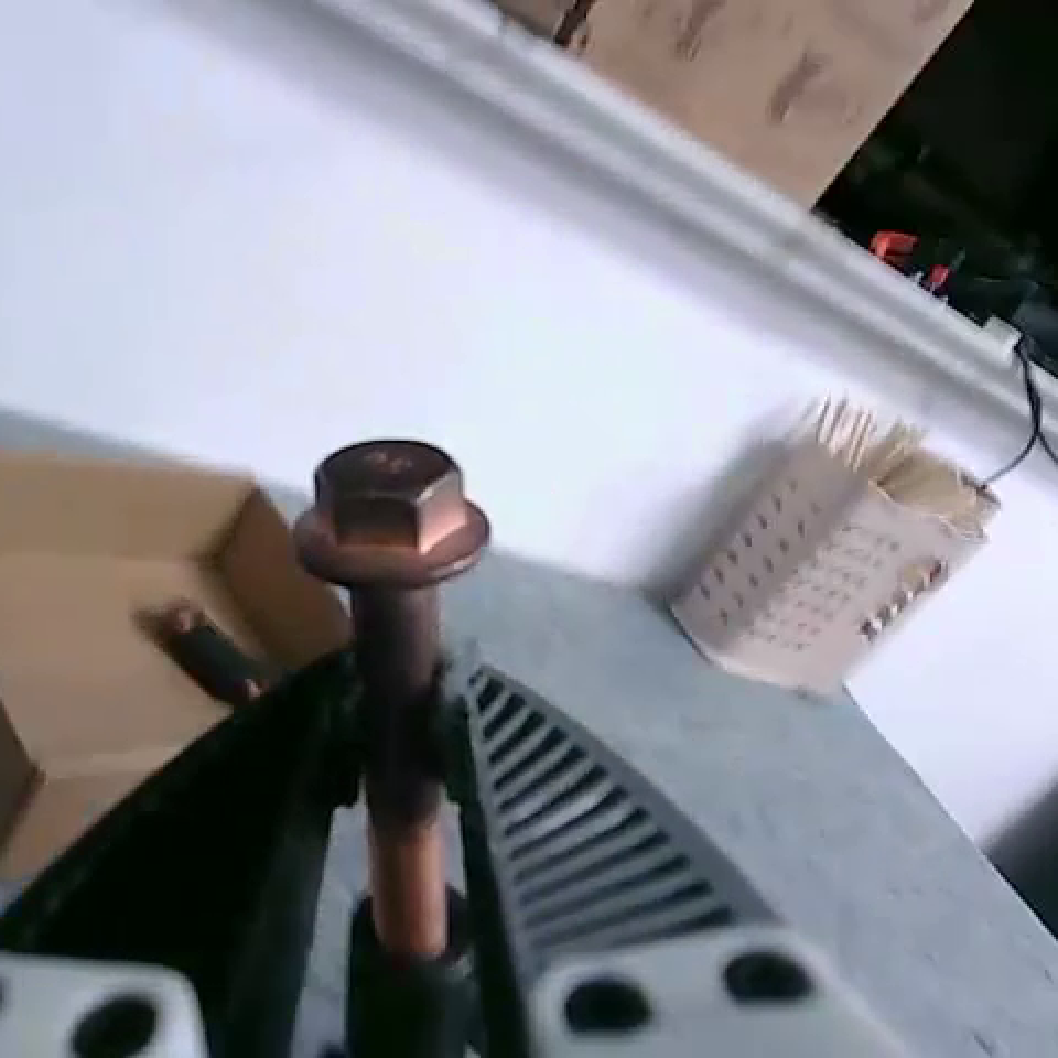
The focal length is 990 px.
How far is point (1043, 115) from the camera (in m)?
0.806
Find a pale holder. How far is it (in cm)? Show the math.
Location: (816, 552)
Endpoints: (745, 676), (887, 495)
Size in the image = sqrt((887 - 745)**2 + (676 - 495)**2) = 230 px
Physical size ~ 16.1 cm
Depth = focal length * physical size / size in the image = 990 * 16.1 / 230 = 69.3 cm
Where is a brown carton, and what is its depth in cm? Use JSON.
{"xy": [741, 56], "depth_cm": 46.7}
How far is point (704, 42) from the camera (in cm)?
45.8
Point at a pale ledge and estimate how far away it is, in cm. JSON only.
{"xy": [653, 166], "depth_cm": 49.4}
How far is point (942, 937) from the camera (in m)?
0.565
